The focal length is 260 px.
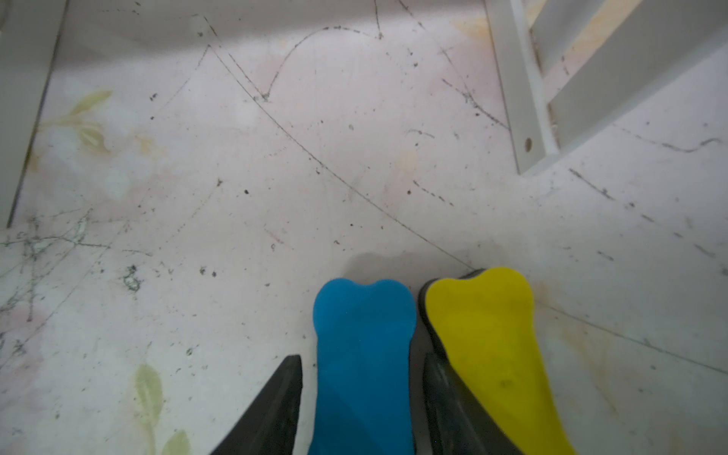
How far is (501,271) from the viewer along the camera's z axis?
0.092 metres

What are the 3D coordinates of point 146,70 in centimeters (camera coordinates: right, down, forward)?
(-13.3, -8.8, 15.8)

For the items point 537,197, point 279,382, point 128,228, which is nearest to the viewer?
point 279,382

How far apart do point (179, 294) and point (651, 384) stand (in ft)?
0.661

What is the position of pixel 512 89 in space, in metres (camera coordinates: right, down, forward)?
(0.071, -0.058, 0.118)

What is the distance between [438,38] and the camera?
139 millimetres

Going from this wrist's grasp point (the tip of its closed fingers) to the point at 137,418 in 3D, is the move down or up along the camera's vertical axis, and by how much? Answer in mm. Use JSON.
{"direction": "down", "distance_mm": 32}

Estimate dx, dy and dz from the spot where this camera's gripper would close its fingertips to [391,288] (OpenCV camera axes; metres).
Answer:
(0.011, -0.028, 0.001)

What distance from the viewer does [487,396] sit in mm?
84

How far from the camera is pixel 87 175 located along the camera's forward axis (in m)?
0.146

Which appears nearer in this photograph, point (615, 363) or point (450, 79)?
point (615, 363)

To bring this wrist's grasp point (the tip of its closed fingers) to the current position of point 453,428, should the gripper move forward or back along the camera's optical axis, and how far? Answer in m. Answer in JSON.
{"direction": "back", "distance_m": 0.025}

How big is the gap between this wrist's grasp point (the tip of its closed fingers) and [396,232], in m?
0.055

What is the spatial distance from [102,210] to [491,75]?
21.9 cm

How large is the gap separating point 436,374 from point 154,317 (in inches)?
5.18

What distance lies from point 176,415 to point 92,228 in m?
0.103

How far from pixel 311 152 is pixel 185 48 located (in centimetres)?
10.9

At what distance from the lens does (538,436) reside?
0.080 m

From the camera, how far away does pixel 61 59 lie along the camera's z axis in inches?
6.63

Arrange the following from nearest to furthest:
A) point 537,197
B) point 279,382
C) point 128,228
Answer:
point 279,382
point 537,197
point 128,228

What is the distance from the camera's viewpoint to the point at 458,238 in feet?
0.378

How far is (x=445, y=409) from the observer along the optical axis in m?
0.075

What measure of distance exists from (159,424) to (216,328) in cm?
4.4

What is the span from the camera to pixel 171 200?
13.7 cm

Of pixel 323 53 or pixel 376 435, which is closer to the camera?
pixel 376 435

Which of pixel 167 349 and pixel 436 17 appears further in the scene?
pixel 436 17

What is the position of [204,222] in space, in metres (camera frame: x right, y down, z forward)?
(-0.080, 0.000, 0.132)
